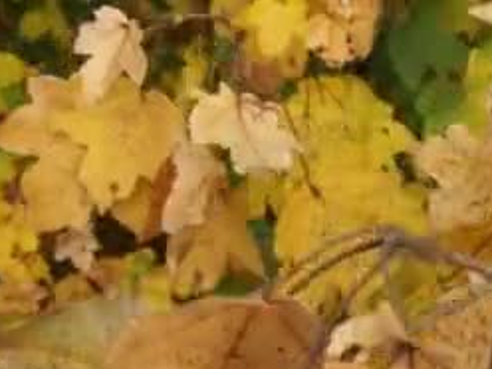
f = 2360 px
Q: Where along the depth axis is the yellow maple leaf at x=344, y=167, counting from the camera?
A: 74.8 centimeters
